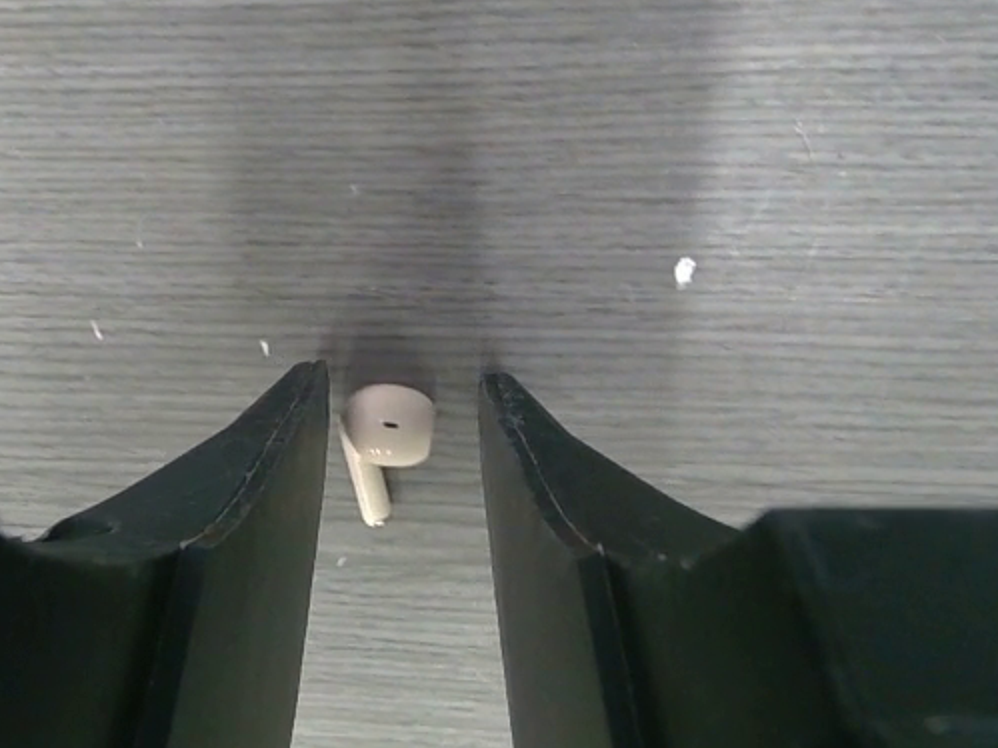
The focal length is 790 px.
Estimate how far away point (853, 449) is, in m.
0.147
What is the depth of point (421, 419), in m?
0.149
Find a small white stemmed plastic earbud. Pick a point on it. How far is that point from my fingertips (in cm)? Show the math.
Where the fingertips would meet: at (400, 395), depth ~ 14.9 cm
Small white stemmed plastic earbud: at (387, 421), depth ~ 14.9 cm
Ahead = object depth - fingertip depth = 14.9 - 14.9 = 0.0 cm
Right of the fingertips ~ -0.3 cm
Down from the fingertips ~ 0.5 cm
Straight-line distance = sqrt(ahead**2 + right**2 + down**2) = sqrt(0.0**2 + (-0.3)**2 + 0.5**2) = 0.6 cm
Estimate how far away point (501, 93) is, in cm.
13.5
